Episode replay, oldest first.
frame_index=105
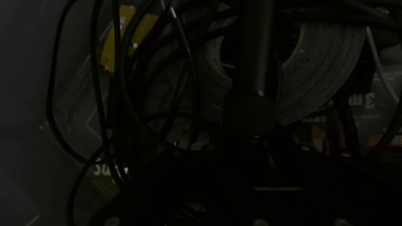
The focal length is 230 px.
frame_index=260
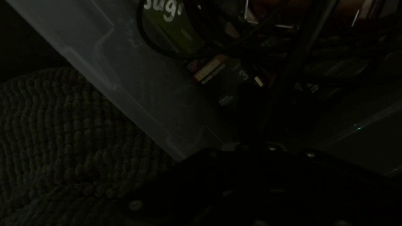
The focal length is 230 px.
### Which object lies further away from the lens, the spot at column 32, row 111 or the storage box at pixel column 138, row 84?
The spot at column 32, row 111 is further away.

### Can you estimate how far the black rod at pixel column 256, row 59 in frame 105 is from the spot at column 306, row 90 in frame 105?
About 5 cm.

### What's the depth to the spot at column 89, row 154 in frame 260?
That's 24 cm.

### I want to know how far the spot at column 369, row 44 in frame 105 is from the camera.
19 cm or so.

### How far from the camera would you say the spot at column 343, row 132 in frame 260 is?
Close to 26 cm.

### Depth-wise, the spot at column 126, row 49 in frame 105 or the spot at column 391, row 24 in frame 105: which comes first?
Looks like the spot at column 391, row 24 in frame 105.

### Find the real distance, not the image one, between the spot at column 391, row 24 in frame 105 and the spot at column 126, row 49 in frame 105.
The distance is about 21 cm.

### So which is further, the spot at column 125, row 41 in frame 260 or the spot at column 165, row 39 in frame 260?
It's the spot at column 165, row 39 in frame 260.

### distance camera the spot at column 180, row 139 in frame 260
It's about 23 cm away.

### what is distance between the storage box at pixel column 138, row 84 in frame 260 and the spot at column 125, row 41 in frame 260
About 5 cm apart.

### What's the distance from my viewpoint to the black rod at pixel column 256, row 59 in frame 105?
Maybe 15 cm.

